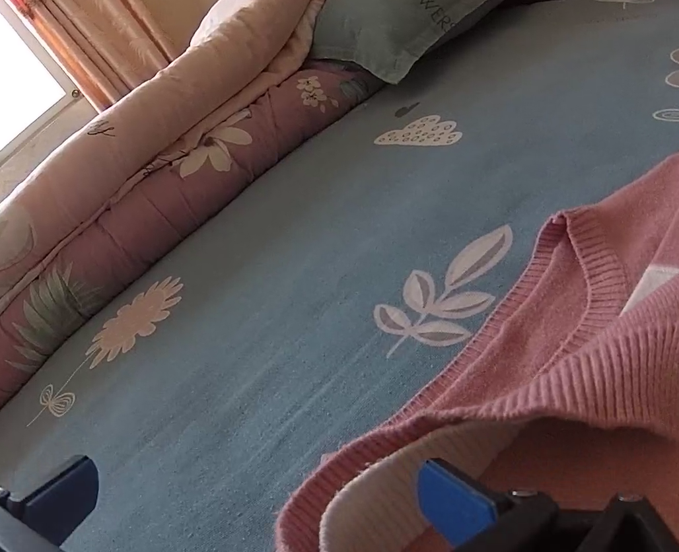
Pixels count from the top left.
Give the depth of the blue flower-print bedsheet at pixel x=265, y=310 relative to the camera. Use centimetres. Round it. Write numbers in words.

forty-two centimetres

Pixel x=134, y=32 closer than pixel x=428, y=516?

no

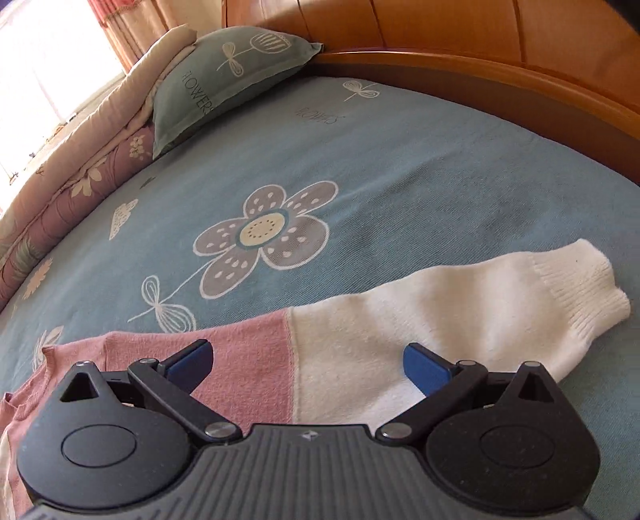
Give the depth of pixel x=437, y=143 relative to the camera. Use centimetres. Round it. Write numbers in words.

twenty-seven centimetres

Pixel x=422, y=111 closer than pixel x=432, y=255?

no

